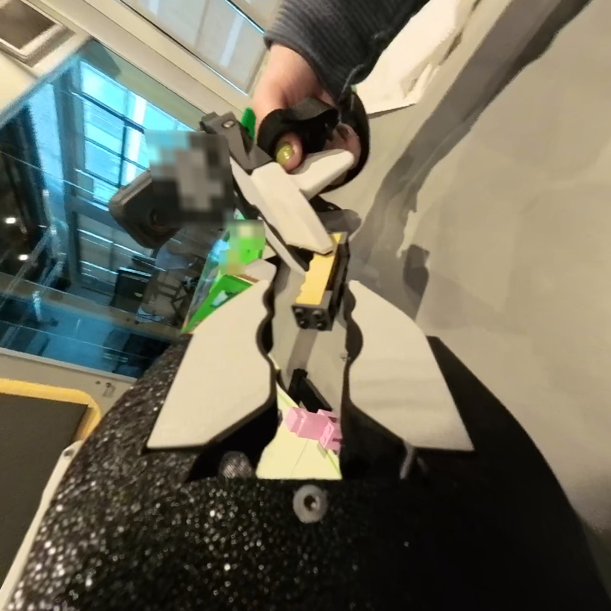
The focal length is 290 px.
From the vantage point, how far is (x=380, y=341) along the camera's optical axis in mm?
92

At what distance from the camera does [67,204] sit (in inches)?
170.42

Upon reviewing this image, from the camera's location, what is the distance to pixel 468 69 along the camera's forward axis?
238 mm

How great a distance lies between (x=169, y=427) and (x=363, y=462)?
153 millimetres

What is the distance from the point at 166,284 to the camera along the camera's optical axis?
412.5cm

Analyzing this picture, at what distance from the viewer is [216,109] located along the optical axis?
12.160 feet

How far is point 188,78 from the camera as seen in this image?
3589mm

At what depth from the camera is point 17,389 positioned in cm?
37.9

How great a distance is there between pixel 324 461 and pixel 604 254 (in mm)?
201

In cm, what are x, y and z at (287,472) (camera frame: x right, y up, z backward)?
(-1.4, -14.0, -24.1)

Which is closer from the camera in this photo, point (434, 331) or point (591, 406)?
point (591, 406)

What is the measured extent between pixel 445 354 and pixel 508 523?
0.142 feet

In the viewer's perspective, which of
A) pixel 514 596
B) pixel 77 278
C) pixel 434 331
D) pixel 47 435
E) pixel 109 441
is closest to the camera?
pixel 514 596

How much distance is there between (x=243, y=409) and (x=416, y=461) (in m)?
0.041

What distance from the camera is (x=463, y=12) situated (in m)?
0.256

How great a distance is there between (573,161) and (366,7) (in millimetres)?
151

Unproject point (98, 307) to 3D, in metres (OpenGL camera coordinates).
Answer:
(-2.676, -0.031, -3.736)

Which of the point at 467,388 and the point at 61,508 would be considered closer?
the point at 61,508

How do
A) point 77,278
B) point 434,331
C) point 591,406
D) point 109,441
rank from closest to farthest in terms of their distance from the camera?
point 109,441 → point 591,406 → point 434,331 → point 77,278

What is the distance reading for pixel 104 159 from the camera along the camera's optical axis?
435.2 cm

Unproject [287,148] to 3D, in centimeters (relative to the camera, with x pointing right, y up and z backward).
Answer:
(-0.9, 8.5, -15.4)

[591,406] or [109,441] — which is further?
[591,406]

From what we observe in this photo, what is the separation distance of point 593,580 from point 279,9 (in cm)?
27.7
